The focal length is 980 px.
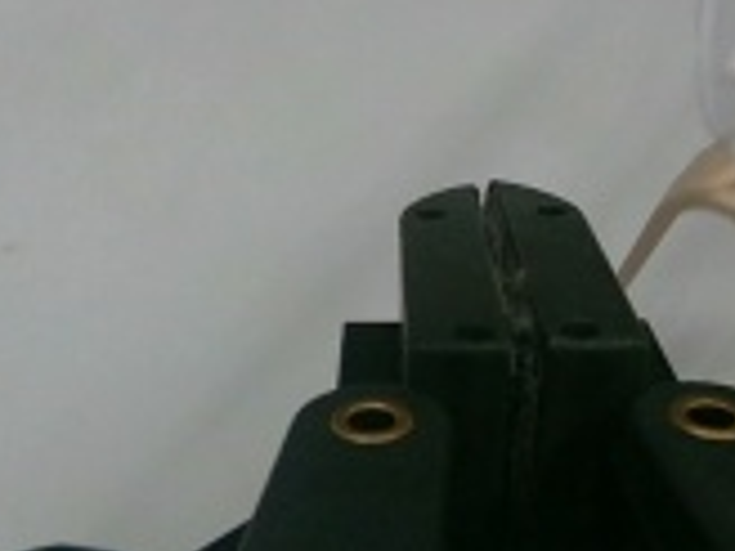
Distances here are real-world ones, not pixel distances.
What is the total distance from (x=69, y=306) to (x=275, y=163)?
74 mm

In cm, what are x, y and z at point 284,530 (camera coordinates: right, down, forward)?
(-0.5, 1.7, 6.5)

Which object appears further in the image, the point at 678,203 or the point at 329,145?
the point at 329,145

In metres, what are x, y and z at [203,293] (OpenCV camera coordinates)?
(-0.044, 0.005, 0.269)

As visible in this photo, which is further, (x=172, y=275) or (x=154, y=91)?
(x=154, y=91)

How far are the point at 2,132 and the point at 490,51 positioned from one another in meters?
0.158

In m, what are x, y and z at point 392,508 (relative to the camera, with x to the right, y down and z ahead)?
(0.002, 0.016, 0.067)

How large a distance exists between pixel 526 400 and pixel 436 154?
22.1 centimetres

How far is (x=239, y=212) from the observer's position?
285mm

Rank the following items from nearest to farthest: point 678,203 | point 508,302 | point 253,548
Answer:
point 253,548 → point 508,302 → point 678,203

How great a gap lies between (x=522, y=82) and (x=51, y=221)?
154 mm

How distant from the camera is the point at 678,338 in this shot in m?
0.269

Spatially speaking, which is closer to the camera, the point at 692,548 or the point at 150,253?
the point at 692,548

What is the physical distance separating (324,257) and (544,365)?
0.197m

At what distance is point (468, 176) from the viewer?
0.297 meters

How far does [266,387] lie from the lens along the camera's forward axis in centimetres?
25.4

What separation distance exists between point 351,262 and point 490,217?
0.522ft

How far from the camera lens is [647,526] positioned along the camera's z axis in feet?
0.240

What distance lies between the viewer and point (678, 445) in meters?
0.073

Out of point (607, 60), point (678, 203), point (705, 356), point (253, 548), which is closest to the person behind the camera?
point (253, 548)

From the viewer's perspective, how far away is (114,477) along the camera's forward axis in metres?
0.238

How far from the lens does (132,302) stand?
266 mm

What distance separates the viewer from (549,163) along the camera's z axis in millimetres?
302
